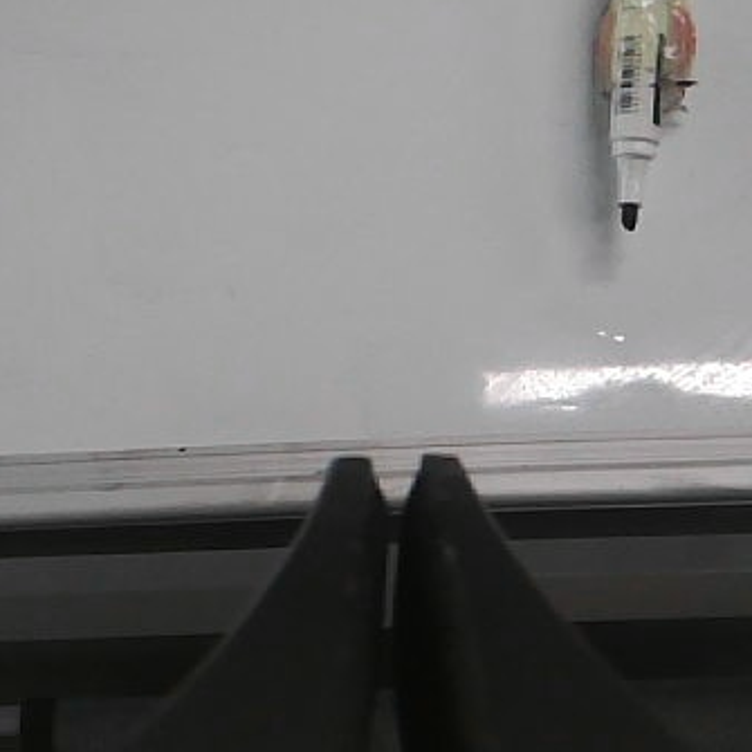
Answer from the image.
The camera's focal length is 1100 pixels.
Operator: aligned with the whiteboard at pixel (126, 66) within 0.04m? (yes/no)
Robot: no
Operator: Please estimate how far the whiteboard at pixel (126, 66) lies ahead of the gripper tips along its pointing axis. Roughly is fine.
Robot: 25cm
